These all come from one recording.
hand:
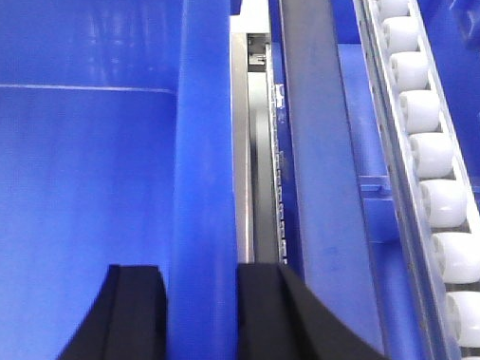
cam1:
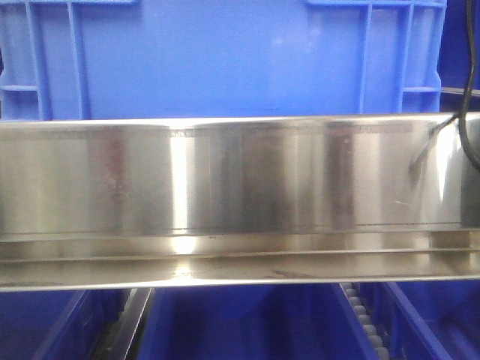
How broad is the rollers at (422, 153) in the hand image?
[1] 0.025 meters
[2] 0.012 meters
1
